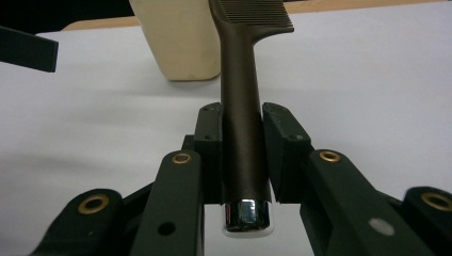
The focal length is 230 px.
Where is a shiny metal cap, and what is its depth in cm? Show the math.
Position in the image: (248, 221)
Endpoints: (224, 218), (271, 218)
Apparent size = 271 - 224 = 47 px
Actual size: about 1.6 cm
Distance = focal length * actual size / apparent size = 230 * 1.6 / 47 = 7.8 cm
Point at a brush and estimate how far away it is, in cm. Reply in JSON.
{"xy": [248, 19], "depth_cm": 12.8}
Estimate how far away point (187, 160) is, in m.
0.070
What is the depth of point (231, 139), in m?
0.087
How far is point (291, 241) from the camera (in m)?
0.157
